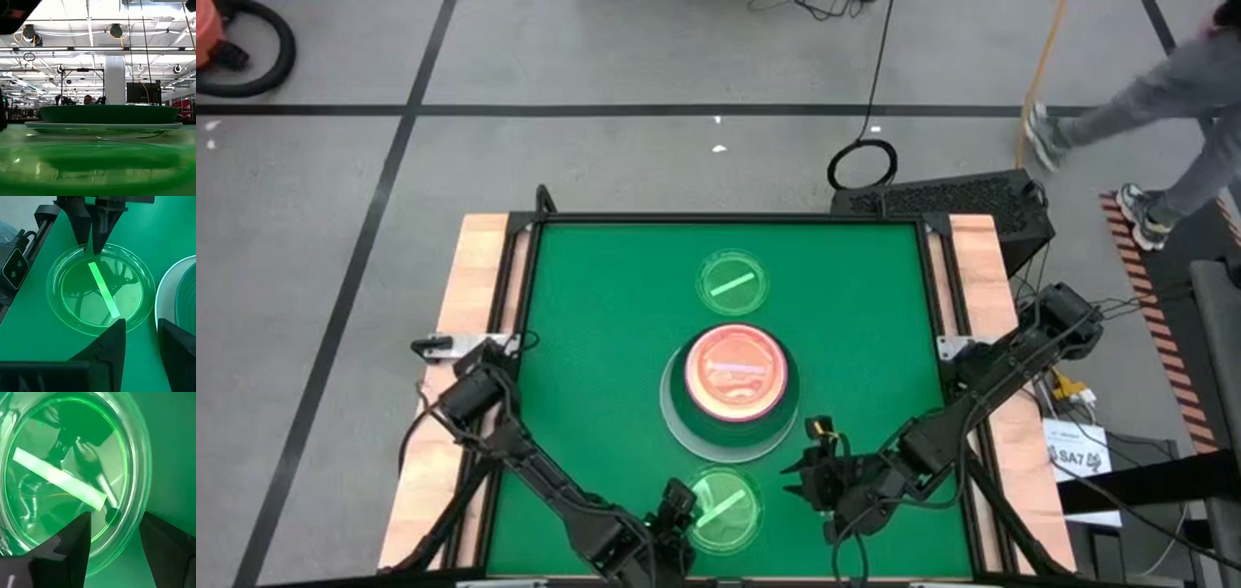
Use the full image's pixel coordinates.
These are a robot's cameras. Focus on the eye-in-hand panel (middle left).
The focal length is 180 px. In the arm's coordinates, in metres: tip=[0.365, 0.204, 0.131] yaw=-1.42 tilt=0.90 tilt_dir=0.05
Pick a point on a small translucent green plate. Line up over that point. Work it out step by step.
Small translucent green plate: pixel (96, 288)
Spot straight below the gripper: (119, 362)
Error right in the picture ≈ -0.039 m
Error up in the picture ≈ 0.106 m
Picture right, in the arm's axes = (cos(yaw), sin(yaw)) = (cos(-1.42), sin(-1.42)) = (0.150, -0.989)
Picture up, in the arm's axes = (-sin(yaw), cos(yaw)) = (0.989, 0.150)
Move = error right · picture right + error up · picture up = -0.039 · (0.150, -0.989) + 0.106 · (0.989, 0.150) = (0.099, 0.054) m
Goal = tip + move = (0.365, 0.204) + (0.099, 0.054) = (0.464, 0.258) m
Length of the move = √(0.099² + 0.054²) = 0.113 m
Lined up before the move (within 0.02 m)? 0.113 ≥ 0.02, so no
